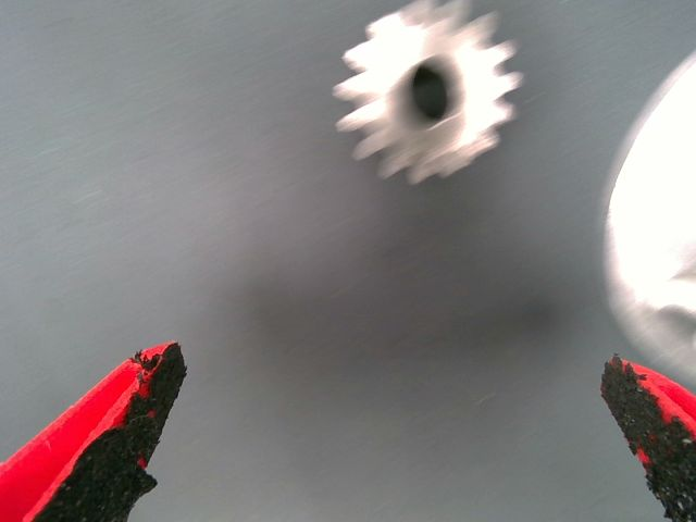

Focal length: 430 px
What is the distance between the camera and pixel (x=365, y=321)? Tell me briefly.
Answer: I'd say 6.2 in.
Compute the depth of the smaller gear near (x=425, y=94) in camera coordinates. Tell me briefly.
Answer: I'd say 4.4 in.
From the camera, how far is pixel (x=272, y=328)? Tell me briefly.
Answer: Roughly 6.2 in.
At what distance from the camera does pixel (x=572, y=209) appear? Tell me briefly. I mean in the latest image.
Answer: I'd say 5.6 in.
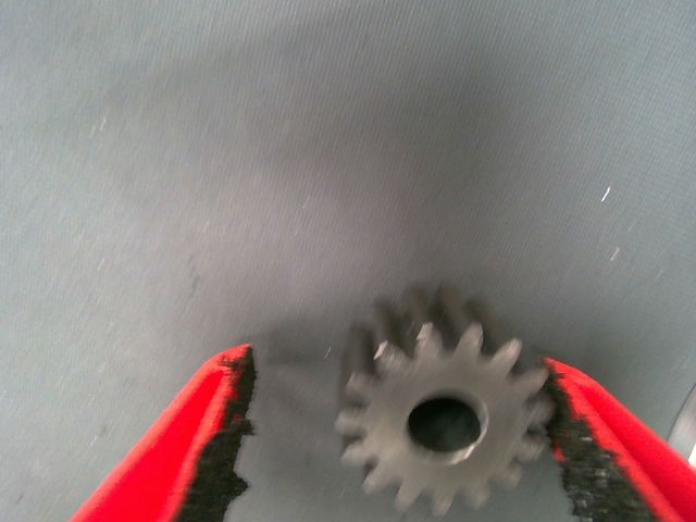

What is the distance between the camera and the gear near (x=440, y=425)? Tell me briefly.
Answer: 3.6 in, roughly.
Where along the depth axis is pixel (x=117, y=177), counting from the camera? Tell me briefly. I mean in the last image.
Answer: Somewhere near 3.7 in.
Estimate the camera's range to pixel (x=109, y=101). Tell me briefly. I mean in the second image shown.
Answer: 3.5 in, roughly.
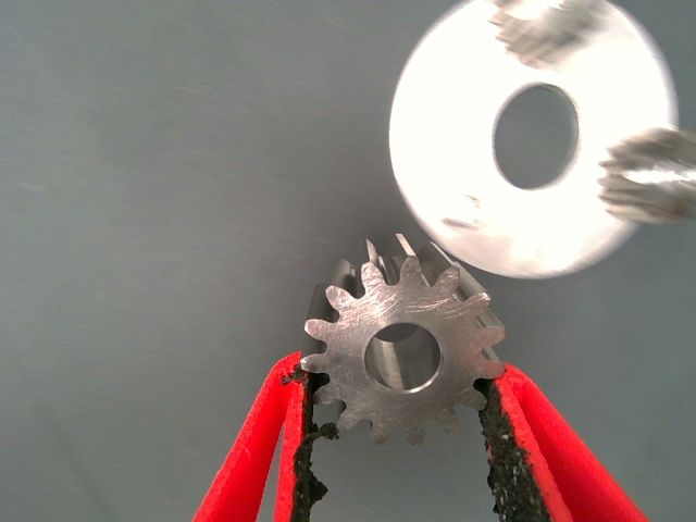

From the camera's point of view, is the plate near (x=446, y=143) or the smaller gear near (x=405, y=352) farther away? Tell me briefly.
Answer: The plate.
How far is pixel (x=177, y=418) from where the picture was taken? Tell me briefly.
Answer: 8.9 in.
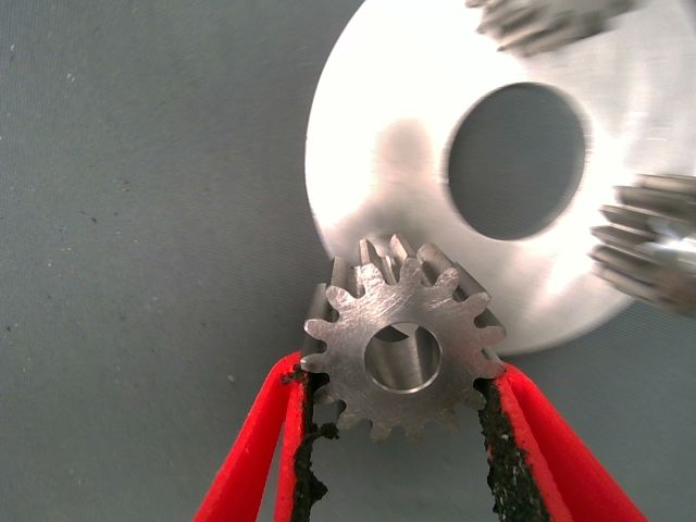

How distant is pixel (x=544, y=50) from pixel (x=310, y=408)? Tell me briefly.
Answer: Best guess: 4.8 in.
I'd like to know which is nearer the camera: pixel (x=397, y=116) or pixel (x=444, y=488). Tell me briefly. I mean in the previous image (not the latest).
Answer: Pixel (x=397, y=116) is nearer the lens.
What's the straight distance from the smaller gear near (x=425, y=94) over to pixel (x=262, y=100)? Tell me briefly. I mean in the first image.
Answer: That's roughly 2.0 in.
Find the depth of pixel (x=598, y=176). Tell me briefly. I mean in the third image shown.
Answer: Roughly 8.5 in.
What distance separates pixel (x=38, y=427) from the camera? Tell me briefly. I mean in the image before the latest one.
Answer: That's 8.7 in.
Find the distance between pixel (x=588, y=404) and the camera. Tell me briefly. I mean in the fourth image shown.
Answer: Roughly 7.1 in from the viewpoint.
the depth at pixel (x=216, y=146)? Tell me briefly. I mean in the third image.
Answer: That's 8.0 in.
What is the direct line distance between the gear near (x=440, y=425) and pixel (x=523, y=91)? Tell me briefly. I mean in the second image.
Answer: It's about 2.9 in.
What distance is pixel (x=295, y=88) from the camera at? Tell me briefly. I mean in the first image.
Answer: Maybe 5.0 in.
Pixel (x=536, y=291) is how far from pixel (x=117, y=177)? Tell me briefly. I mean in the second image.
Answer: I get 4.0 in.
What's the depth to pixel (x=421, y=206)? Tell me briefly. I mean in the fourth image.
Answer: 5.7 in, roughly.
